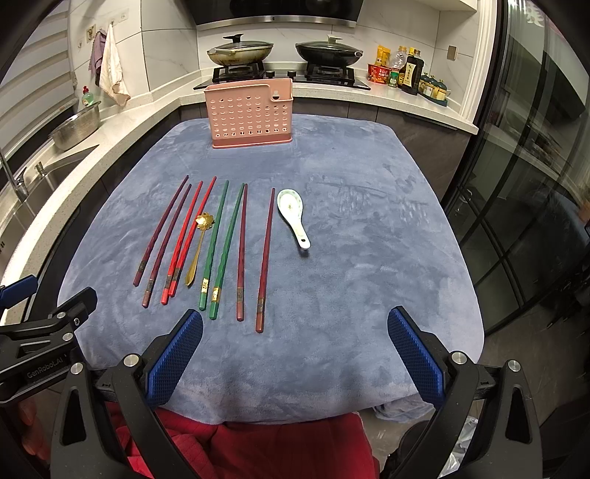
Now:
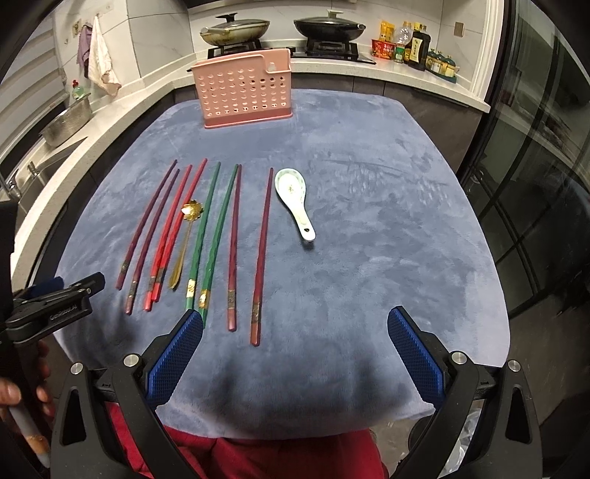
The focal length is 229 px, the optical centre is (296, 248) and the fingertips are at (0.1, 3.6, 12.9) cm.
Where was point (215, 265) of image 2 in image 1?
[225, 268]
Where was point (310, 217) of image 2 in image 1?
[306, 230]
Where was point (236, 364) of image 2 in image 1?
[242, 348]
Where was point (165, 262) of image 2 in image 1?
[180, 263]
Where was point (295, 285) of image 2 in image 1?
[293, 285]
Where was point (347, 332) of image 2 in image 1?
[335, 324]
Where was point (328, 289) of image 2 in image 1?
[319, 289]
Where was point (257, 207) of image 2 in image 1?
[261, 221]
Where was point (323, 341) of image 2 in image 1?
[315, 330]
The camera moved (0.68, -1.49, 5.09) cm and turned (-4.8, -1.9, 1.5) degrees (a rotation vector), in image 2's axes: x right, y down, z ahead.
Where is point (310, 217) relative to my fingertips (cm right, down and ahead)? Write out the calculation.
Same point in image 1: (306, 230)
Lens distortion: small
With the camera's turn undone = (306, 230) rotated by (4.8, 1.9, -1.5) degrees = (313, 210)
Shift in y = 210 - 217 = -7 px, too small to triangulate
Estimated depth ≈ 27.0 cm
Right of the camera = (x - centre x) * depth / focal length = (310 - 296) * 27.0 / 229 = 1.7 cm
Down from the camera = (y - centre y) * depth / focal length = (217 - 248) * 27.0 / 229 = -3.7 cm
From the fingertips = (right, down, depth) - fingertips = (1.7, -3.7, 27.0) - (0.1, 3.6, 12.9) = (1.6, -7.3, 14.1) cm
Between the fingers? no
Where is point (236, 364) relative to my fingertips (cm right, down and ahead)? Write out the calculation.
Same point in image 1: (242, 348)
Lens distortion: too large to triangulate
Estimated depth ≈ 17.9 cm
Right of the camera ≈ -5.3 cm
Down from the camera ≈ 10.4 cm
From the fingertips = (right, down, depth) - fingertips = (-5.3, 10.4, 17.9) - (0.1, 3.6, 12.9) = (-5.4, 6.8, 5.0) cm
Between the fingers? no
